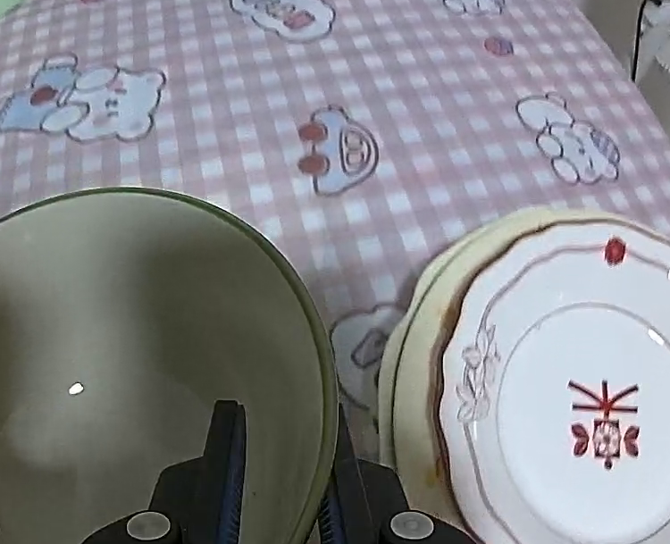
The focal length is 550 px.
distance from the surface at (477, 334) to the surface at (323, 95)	20cm.
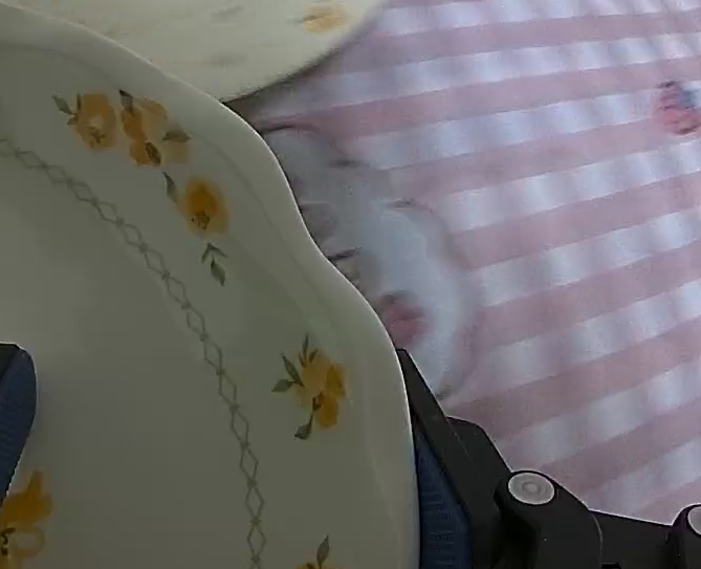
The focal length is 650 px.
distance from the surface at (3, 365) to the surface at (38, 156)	4cm.
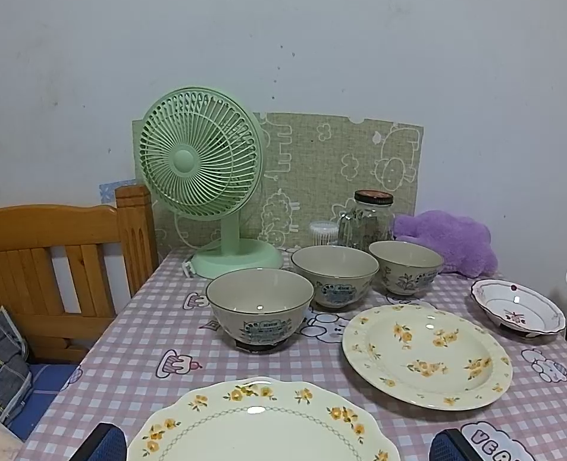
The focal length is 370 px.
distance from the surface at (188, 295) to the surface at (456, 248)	50cm.
